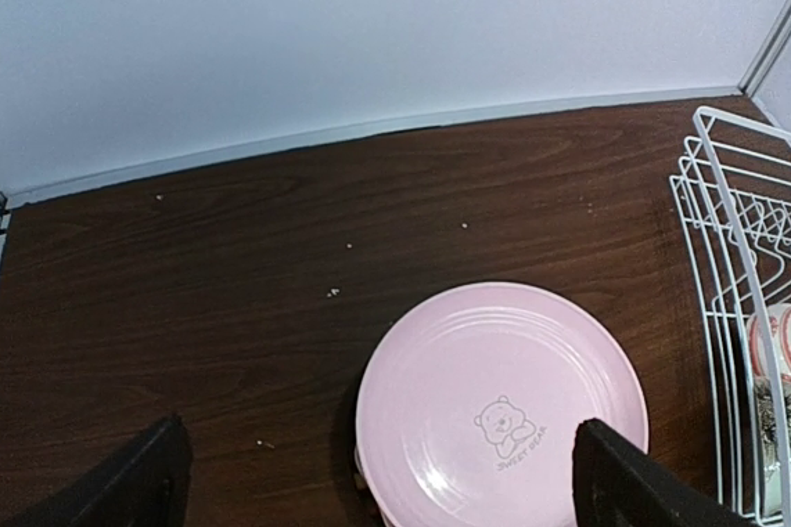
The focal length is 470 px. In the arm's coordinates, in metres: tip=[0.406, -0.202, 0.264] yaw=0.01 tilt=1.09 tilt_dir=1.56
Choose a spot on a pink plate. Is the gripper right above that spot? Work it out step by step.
Pink plate: at (480, 386)
Spot straight below the gripper: (369, 493)
Error right in the image ~ 0.073 m
Error up in the image ~ 0.073 m
Image right, in the arm's axes = (cos(yaw), sin(yaw)) = (cos(0.01), sin(0.01)) = (1.000, 0.010)
Image up, in the arm's axes = (-sin(yaw), cos(yaw)) = (-0.010, 1.000)
Move = error right * image right + error up * image up = 0.073 * (1.000, 0.010) + 0.073 * (-0.010, 1.000) = (0.072, 0.074) m
Goal = tip + move = (0.406, -0.202) + (0.072, 0.074) = (0.478, -0.128) m
Length of the move = sqrt(0.072**2 + 0.074**2) = 0.103 m
Lined up (within 0.02 m)? 0.103 >= 0.02, so no
